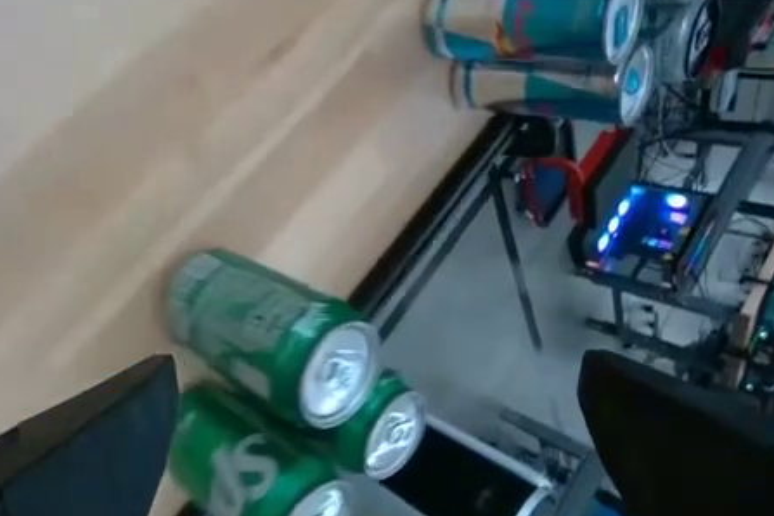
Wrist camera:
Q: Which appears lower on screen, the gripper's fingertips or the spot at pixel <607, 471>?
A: In the photo, the spot at pixel <607, 471> appears lower than the gripper's fingertips.
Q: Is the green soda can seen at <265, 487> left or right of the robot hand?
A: For the green soda can seen at <265, 487>, it's left.
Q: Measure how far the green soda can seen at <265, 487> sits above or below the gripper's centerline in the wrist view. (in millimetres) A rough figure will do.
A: Shift 143 millimetres down to line up.
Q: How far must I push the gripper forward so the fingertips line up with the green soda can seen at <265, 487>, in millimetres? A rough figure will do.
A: It's 142 millimetres.
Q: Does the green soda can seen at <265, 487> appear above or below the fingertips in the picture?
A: In the picture, the green soda can seen at <265, 487> is below the fingertips.
